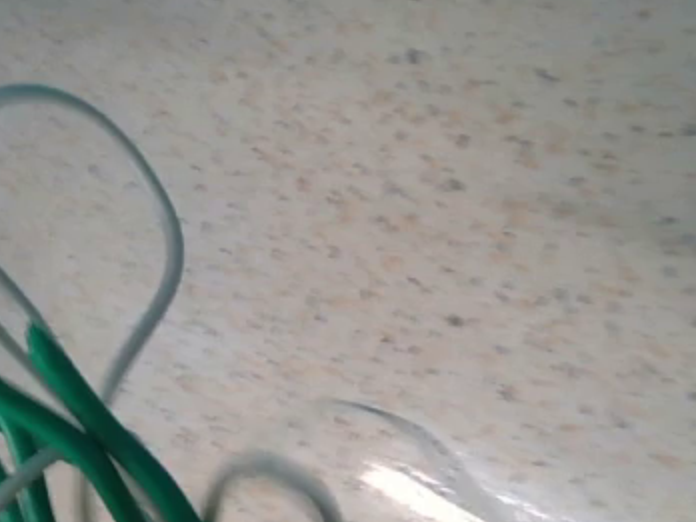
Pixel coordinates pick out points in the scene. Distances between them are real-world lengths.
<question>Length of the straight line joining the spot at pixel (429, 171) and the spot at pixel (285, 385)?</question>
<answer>8.5 centimetres.</answer>
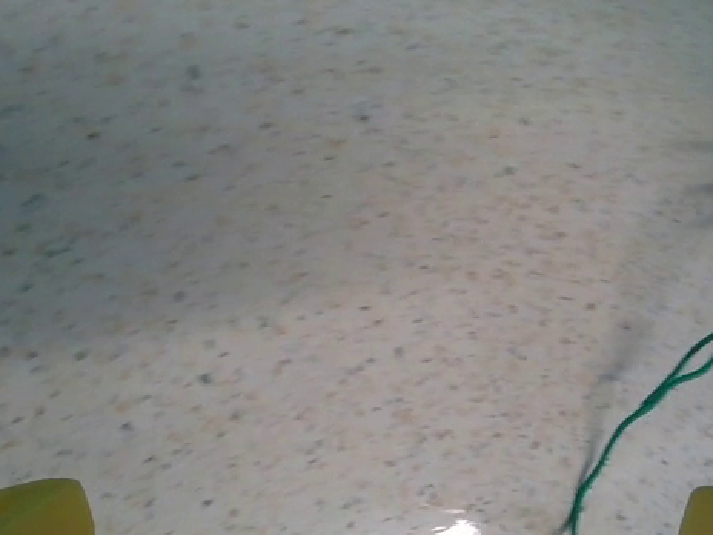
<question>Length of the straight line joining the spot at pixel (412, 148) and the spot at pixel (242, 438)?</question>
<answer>13.0 centimetres.</answer>
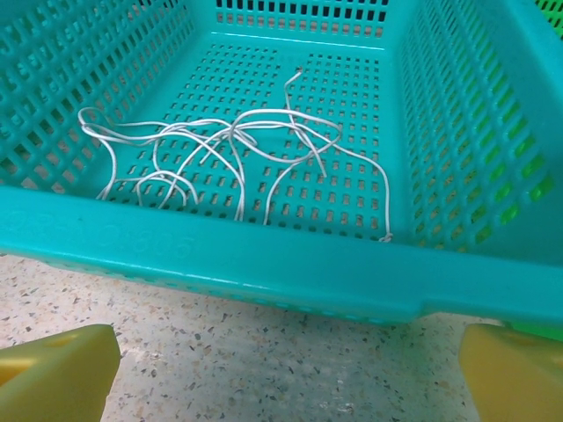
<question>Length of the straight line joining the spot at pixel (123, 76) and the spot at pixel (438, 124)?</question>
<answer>21.7 centimetres.</answer>
